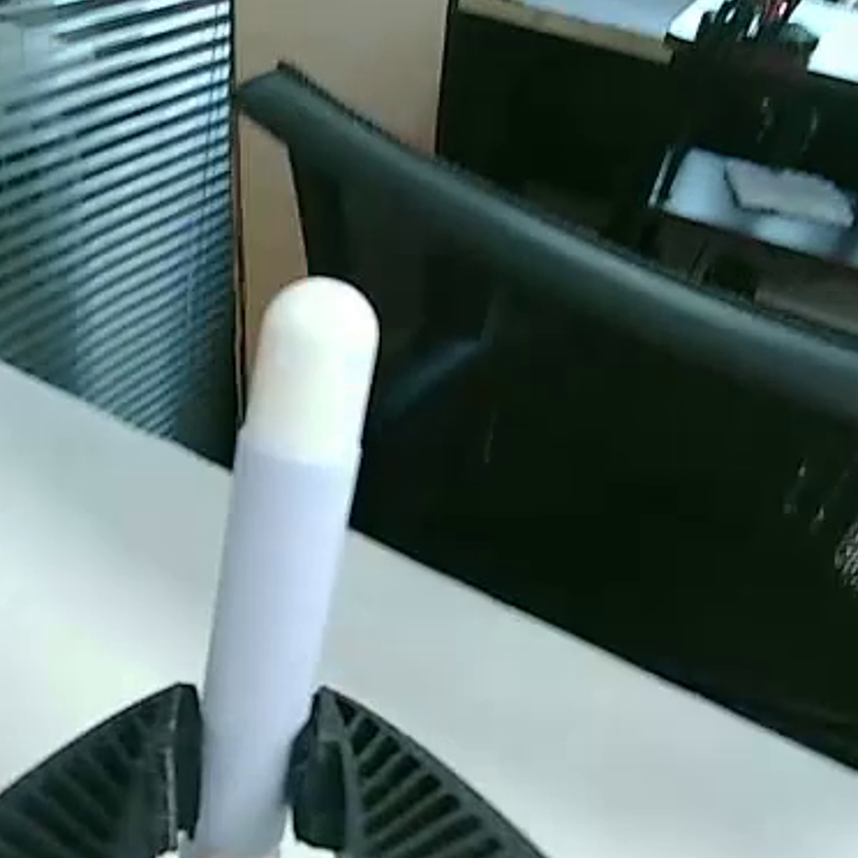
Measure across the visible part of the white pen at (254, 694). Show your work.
Real size: about 1.4 cm
Edge pixels: (204, 685), (309, 704)
Apparent size = sqrt((309 - 204)^2 + (704 - 685)^2) = 107 px
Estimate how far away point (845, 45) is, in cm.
135.9
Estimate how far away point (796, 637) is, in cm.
52.6
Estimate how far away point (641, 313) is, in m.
0.404
